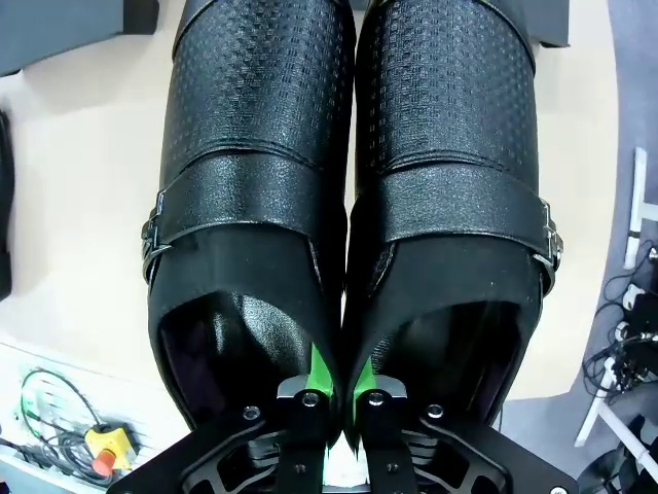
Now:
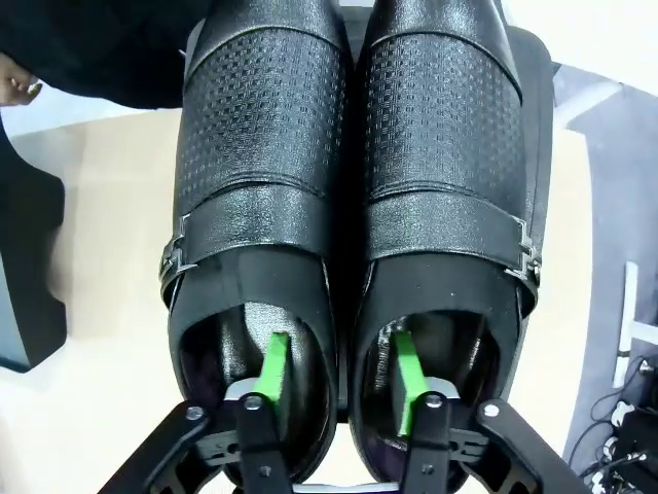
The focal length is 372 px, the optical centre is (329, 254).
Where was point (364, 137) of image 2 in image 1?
moved
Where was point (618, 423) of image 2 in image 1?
[629, 305]
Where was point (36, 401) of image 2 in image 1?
[94, 119]
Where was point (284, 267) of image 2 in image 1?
moved
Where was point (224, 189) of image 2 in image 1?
moved
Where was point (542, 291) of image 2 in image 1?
[573, 10]
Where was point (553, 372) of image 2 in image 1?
[594, 74]
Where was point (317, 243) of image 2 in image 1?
moved
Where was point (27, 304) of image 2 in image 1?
out of view
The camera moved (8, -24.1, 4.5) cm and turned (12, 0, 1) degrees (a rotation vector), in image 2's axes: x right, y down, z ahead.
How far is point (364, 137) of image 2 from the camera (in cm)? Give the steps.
Same point in image 1: it moved, so can't triangulate
Depth ≈ 13.0 cm
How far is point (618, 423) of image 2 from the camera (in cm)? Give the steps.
Same point in image 1: (629, 305)
Lens distortion: too large to triangulate
Depth ≈ 101.8 cm
